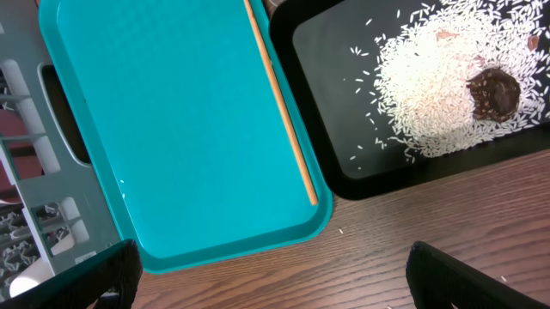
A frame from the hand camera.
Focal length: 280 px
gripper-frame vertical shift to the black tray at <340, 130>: 23 mm down
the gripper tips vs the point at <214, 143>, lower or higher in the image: lower
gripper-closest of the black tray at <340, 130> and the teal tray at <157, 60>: the black tray
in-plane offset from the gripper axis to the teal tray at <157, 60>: 143 mm left; 33 mm up
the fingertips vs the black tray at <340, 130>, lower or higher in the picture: lower
